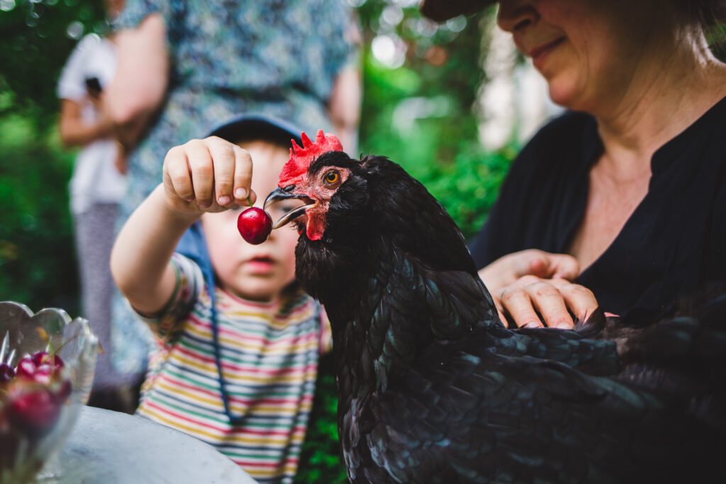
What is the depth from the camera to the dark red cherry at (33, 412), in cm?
39.4
